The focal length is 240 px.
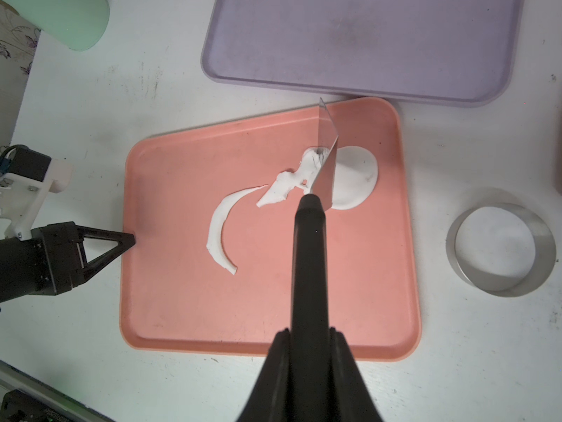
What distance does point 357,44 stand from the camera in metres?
0.289

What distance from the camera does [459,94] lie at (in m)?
0.245

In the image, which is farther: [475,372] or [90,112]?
[90,112]

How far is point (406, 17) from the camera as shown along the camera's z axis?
0.894 feet

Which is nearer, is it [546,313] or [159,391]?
[546,313]

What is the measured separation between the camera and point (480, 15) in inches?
9.68

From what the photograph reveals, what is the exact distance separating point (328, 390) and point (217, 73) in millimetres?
382

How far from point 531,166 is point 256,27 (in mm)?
374

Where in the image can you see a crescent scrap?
[217,226]

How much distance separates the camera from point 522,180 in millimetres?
218

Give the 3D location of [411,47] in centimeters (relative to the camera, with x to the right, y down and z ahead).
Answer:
(15.8, -18.2, 26.7)

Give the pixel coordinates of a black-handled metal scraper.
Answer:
(308, 256)

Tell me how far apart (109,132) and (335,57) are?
0.368 metres

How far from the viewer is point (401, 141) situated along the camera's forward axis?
10.04 inches

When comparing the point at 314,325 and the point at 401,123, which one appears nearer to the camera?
the point at 314,325

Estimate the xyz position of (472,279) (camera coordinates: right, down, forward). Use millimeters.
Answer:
(197, 65, 224)

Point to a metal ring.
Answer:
[500,288]

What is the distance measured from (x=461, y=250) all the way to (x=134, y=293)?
42.0 centimetres

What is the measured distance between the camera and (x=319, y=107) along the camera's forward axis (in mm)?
291

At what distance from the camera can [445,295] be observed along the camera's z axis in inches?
9.06

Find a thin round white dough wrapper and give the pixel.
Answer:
(355,171)

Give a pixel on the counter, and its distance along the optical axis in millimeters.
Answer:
(477, 365), 215 millimeters

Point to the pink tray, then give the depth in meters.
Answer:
(257, 321), 0.293 meters
